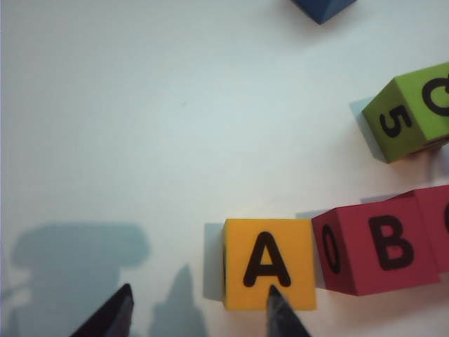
Prompt: please estimate depth for the yellow block @ <253, 242>
A: 106cm B: 59cm C: 33cm D: 18cm
Response: D

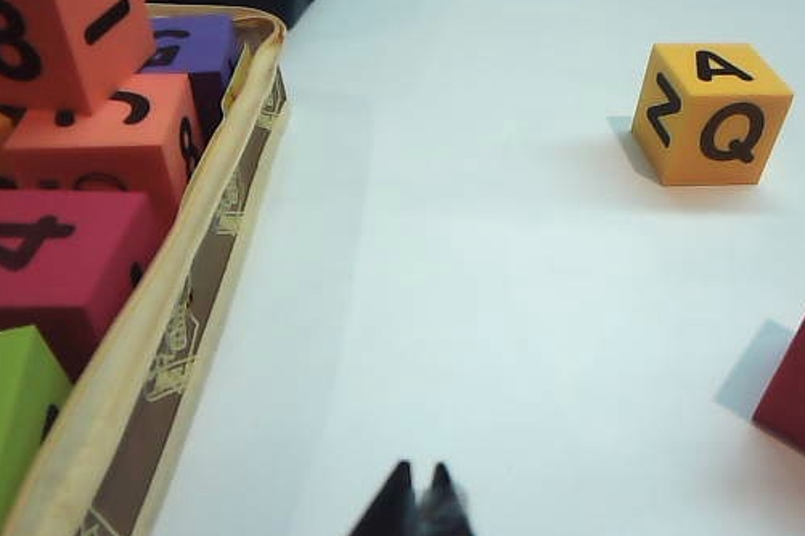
Prompt: please estimate depth for the lime-green block @ <15, 381>
A: 9cm B: 17cm C: 33cm
Response: B

